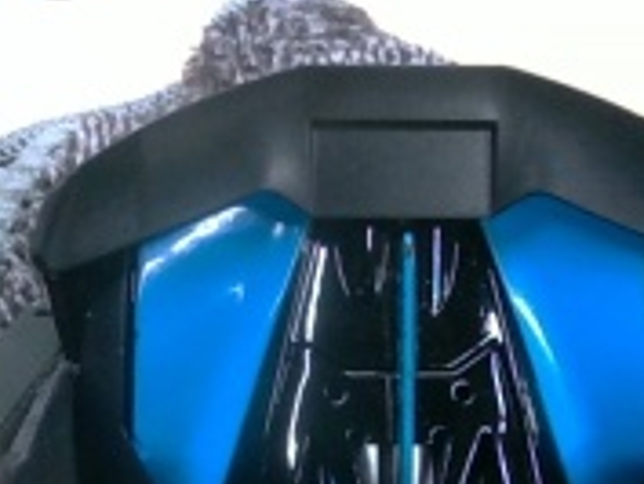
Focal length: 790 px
How far back from the lens is the glossy blue-and-black plastic toy car near x=402, y=398, in cm? Format: JSON
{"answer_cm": 7.2}
What's the camera depth reading for the surface at x=463, y=383, in cm? Format: JSON
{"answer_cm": 7.1}
Tell me the distance from the camera to the surface at x=332, y=161. Report lengths in cm. Format: JSON
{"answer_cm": 7.0}
distance from the glossy blue-and-black plastic toy car near x=402, y=398 to the surface at x=267, y=154, in cm? Format: JSON
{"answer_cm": 2.5}
Based on this photo, what's the distance between the surface at x=332, y=161 and the surface at x=463, y=383, in cm? Format: JSON
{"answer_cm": 2.3}
Tell me the distance from the viewpoint to the surface at x=267, y=154. Report lengths in cm. Format: JSON
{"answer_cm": 6.9}
